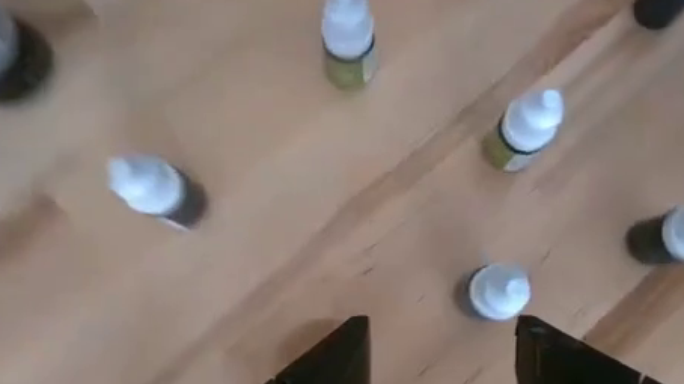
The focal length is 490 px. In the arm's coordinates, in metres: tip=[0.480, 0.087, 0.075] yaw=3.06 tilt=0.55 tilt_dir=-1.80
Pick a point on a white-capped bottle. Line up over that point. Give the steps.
White-capped bottle: at (499, 292)
Spot straight below the gripper: (409, 337)
Offset right in the picture ≈ 0.022 m
Offset up in the picture ≈ 0.013 m
Picture right, in the arm's axes = (cos(yaw), sin(yaw)) = (cos(3.06), sin(3.06)) = (-0.997, 0.082)
Picture up, in the arm's axes = (-sin(yaw), cos(yaw)) = (-0.082, -0.997)
Move = offset right · picture right + offset up · picture up = 0.022 · (-0.997, 0.082) + 0.013 · (-0.082, -0.997) = (-0.023, -0.011) m
New position = tip + move = (0.480, 0.087) + (-0.023, -0.011) = (0.457, 0.076) m
Distance to move = √((-0.023)² + (-0.011)²) = 0.025 m
Lined up to begin with (within 0.02 m)? 0.025 ≥ 0.02, so no
